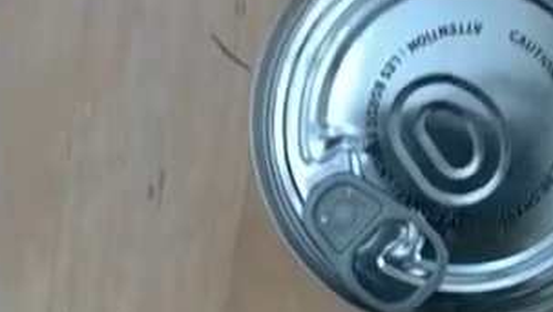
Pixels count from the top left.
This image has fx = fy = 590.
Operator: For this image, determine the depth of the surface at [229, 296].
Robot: 16 cm.
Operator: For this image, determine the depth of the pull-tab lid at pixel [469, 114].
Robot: 12 cm.
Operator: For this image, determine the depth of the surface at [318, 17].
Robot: 12 cm.
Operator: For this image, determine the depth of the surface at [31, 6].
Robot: 17 cm.
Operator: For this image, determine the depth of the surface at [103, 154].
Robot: 16 cm.
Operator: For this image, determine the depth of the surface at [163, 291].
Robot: 16 cm.
